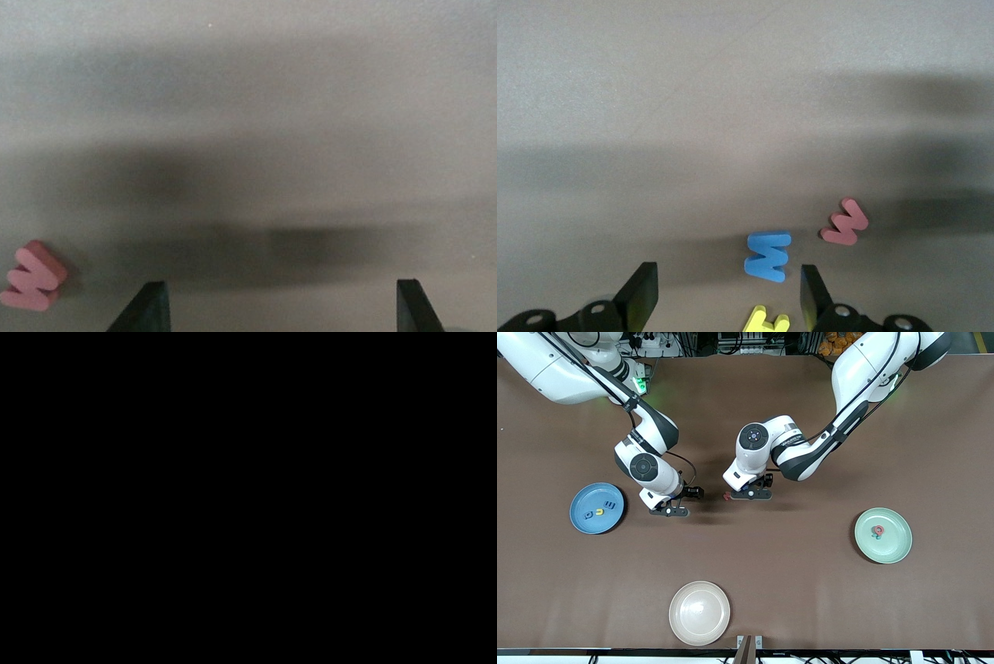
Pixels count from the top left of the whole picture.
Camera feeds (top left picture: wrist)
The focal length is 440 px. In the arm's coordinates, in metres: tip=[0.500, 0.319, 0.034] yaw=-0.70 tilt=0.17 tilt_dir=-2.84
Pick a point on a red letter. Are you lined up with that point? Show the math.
Red letter: at (34, 274)
Going straight down, the gripper lands at: (295, 237)
Gap right in the image ≈ -0.128 m
Gap up in the image ≈ -0.022 m
Image right, in the arm's axes = (cos(yaw), sin(yaw)) = (cos(-0.70), sin(-0.70)) = (0.765, -0.644)
Image up, in the arm's axes = (-sin(yaw), cos(yaw)) = (0.644, 0.765)
Move = gap right * image right + gap up * image up = -0.128 * (0.765, -0.644) + (-0.022) * (0.644, 0.765) = (-0.112, 0.066) m
Goal = tip + move = (0.500, 0.319) + (-0.112, 0.066) = (0.388, 0.385) m
Distance to move = sqrt((-0.112)^2 + 0.066^2) = 0.130 m
Lined up (within 0.02 m)? 0.130 >= 0.02, so no
